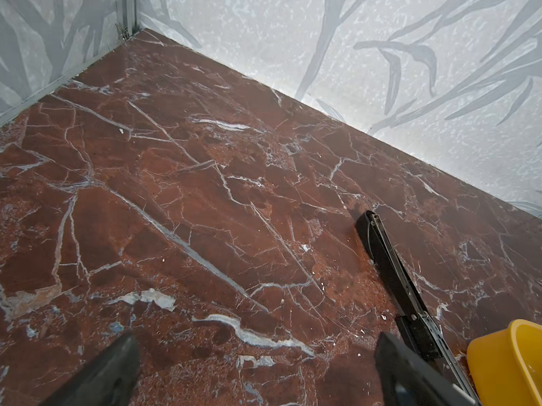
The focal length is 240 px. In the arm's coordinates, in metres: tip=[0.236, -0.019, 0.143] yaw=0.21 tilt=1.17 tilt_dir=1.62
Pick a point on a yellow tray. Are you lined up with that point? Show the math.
Yellow tray: at (514, 373)
Going straight down, the gripper lands at: (194, 383)
Offset right in the image ≈ 0.324 m
Offset up in the image ≈ 0.009 m
Image right, in the arm's axes = (cos(yaw), sin(yaw)) = (cos(0.21), sin(0.21)) = (0.978, 0.208)
Image up, in the arm's axes = (-sin(yaw), cos(yaw)) = (-0.208, 0.978)
Move = offset right · image right + offset up · image up = 0.324 · (0.978, 0.208) + 0.009 · (-0.208, 0.978) = (0.315, 0.076) m
Goal = tip + move = (0.236, -0.019) + (0.315, 0.076) = (0.551, 0.057) m
Distance to move = √(0.315² + 0.076²) = 0.324 m
Lined up (within 0.02 m)? 0.324 ≥ 0.02, so no
